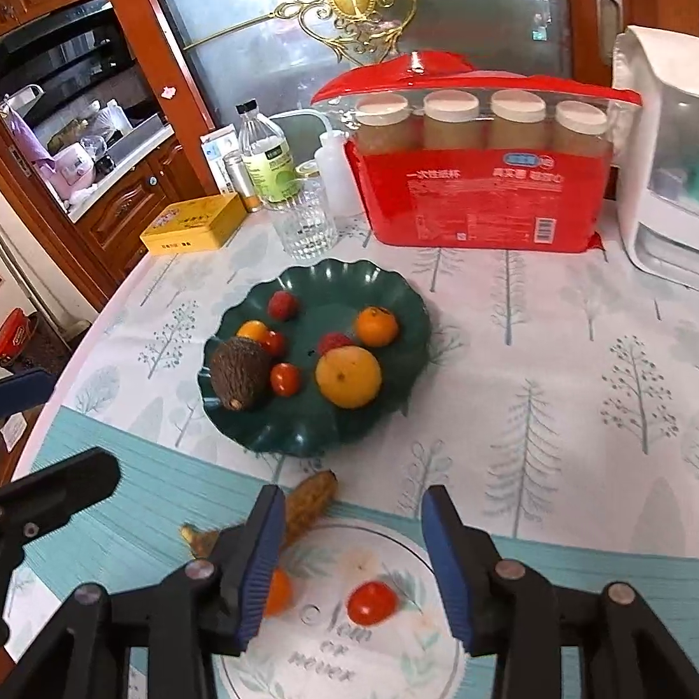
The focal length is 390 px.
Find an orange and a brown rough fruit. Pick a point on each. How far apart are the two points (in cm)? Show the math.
Orange: pixel (374, 324), depth ≈ 36.1 cm
Brown rough fruit: pixel (240, 365), depth ≈ 34.3 cm
Offset across the image ≈ 12.9 cm
Depth offset = 36.1 - 34.3 = 1.8 cm
Distance = sqrt(offset across the image^2 + depth offset^2) = sqrt(12.9^2 + 1.8^2) = 13.0 cm
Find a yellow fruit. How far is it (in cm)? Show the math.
Pixel: (349, 376)
Edge pixels: (318, 387), (379, 367)
Apparent size = sqrt((379 - 318)^2 + (387 - 367)^2) = 64 px
True size ≈ 5.4 cm
Depth = focal length * true size / apparent size = 390 * 5.4 / 64 = 32.9 cm
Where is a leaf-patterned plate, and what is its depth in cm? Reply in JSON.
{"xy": [303, 425], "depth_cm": 35.1}
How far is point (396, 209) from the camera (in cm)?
40.8
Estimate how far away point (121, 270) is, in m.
1.287
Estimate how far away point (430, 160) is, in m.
0.331
